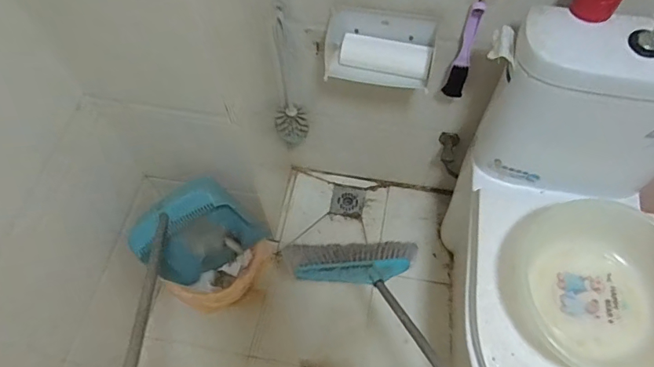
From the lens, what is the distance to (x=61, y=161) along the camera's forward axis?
86.3 centimetres

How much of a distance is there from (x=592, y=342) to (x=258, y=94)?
0.916m

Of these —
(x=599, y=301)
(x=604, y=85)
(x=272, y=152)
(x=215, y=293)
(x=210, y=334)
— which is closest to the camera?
(x=604, y=85)

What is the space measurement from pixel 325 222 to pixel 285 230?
0.129 meters

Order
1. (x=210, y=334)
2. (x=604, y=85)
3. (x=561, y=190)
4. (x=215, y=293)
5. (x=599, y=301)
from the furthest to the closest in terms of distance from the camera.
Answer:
(x=210, y=334), (x=215, y=293), (x=561, y=190), (x=599, y=301), (x=604, y=85)

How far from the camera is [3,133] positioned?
2.430 feet

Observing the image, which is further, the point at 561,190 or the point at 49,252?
the point at 561,190

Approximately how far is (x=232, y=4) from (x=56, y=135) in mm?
424

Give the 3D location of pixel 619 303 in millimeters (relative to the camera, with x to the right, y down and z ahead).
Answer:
(555, 227, 821)

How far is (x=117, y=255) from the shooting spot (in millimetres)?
1072

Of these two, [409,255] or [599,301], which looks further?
[409,255]

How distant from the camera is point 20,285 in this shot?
81.3cm

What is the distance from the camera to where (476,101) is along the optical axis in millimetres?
1079

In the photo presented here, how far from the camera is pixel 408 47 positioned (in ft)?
3.092

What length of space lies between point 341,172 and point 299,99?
35.9cm

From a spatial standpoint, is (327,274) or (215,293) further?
(215,293)

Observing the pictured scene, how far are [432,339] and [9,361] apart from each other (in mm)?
988

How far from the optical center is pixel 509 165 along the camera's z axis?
96.1 cm

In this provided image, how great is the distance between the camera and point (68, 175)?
2.910 ft

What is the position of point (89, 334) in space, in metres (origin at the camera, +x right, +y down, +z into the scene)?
(-0.510, 0.327, 0.982)

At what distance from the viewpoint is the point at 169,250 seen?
113.1 centimetres

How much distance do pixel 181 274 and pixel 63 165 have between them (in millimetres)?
388

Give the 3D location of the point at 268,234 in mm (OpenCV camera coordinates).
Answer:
(-161, 143, 1259)
